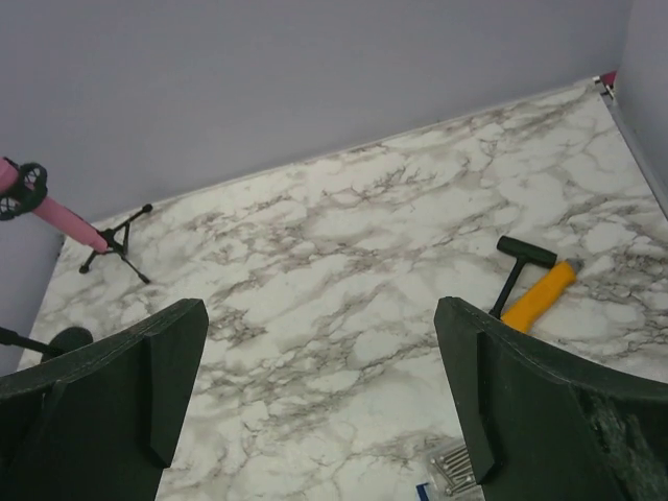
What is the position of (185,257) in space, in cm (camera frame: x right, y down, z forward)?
(-28.6, 0.9, 77.2)

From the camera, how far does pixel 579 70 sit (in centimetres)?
64.0

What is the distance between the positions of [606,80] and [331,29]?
1.448ft

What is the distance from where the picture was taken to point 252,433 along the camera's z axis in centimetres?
56.0

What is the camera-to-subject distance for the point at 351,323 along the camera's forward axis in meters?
0.59

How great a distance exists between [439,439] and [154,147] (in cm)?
68.0

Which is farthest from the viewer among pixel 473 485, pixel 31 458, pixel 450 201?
pixel 450 201

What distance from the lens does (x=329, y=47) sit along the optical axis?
598mm

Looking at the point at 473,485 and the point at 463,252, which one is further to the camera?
the point at 463,252

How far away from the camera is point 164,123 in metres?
0.71

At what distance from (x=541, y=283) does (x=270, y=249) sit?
1.381 ft

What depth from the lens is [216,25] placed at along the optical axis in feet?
1.85

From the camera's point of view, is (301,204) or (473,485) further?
(301,204)

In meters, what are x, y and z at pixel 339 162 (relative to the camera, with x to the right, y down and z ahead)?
(0.005, -0.165, 0.750)

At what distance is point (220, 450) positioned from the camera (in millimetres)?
564

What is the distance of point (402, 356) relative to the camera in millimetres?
539

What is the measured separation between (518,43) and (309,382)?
0.58 metres
